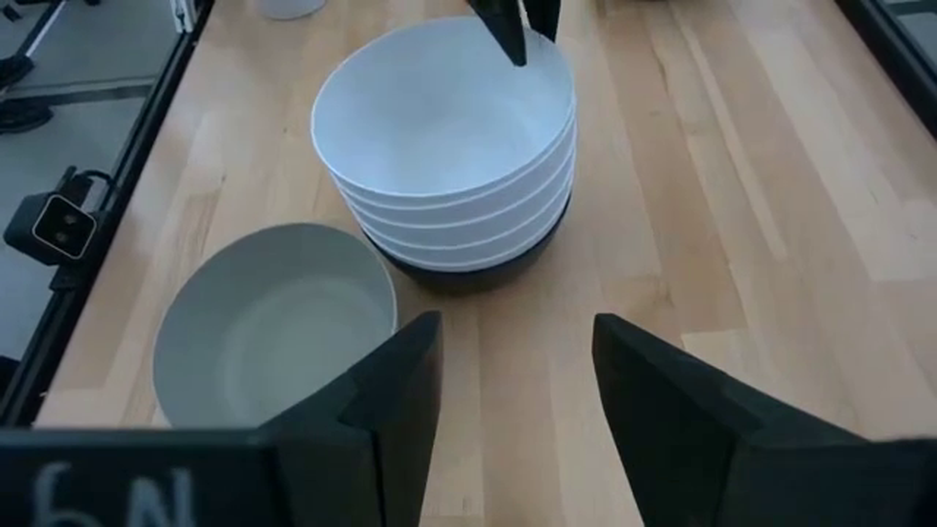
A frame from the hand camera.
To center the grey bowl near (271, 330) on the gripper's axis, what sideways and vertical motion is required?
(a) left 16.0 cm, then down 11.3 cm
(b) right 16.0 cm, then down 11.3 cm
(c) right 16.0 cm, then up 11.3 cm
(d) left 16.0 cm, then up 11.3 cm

a

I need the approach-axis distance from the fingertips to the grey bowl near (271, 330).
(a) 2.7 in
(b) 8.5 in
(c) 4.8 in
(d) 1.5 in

b

